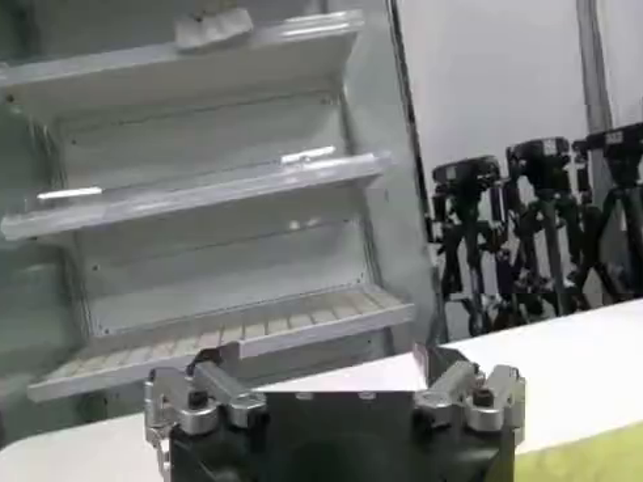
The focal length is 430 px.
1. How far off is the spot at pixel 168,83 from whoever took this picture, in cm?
116.0 centimetres
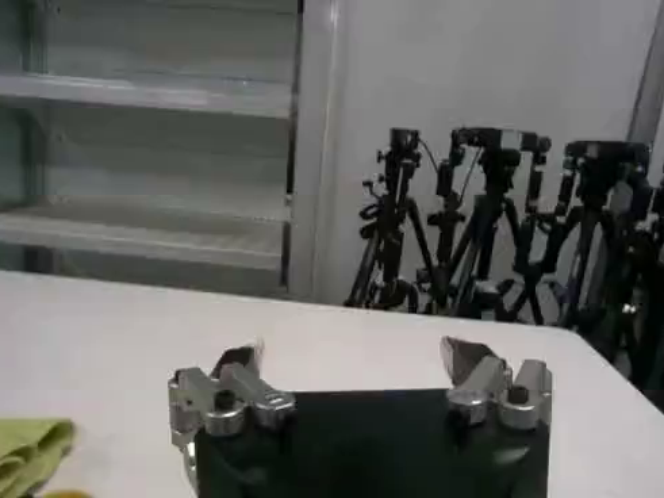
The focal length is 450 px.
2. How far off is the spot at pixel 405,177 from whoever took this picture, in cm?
103.8 centimetres
